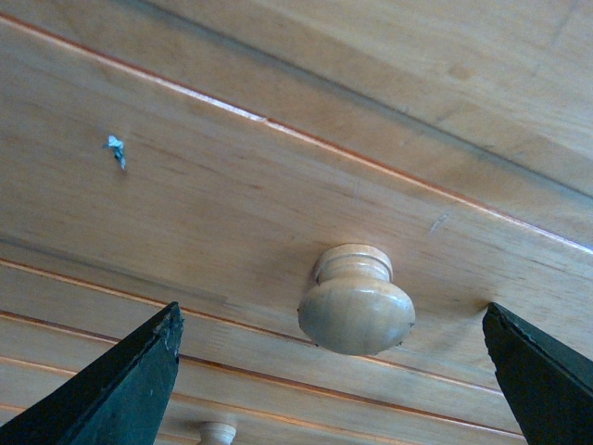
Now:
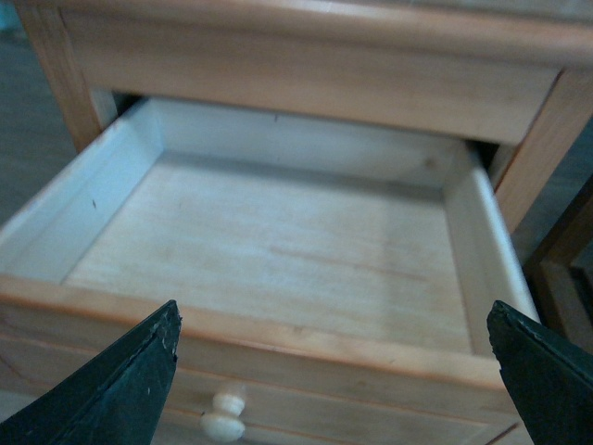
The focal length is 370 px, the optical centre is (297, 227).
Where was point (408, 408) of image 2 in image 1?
out of view
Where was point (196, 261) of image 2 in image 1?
out of view
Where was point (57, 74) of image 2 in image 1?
out of view
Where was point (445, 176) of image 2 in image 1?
out of view
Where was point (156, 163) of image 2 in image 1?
out of view
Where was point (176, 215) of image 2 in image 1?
out of view
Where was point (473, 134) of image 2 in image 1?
out of view
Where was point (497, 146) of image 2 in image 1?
out of view
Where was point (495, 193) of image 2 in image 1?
out of view
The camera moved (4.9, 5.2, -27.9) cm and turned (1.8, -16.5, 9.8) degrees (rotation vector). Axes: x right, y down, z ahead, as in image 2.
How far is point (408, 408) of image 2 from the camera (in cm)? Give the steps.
Match in image 1: out of view, so can't triangulate
Estimated depth ≈ 18.4 cm
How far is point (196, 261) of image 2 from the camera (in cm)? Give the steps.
Match in image 1: out of view, so can't triangulate
Estimated depth ≈ 33.6 cm
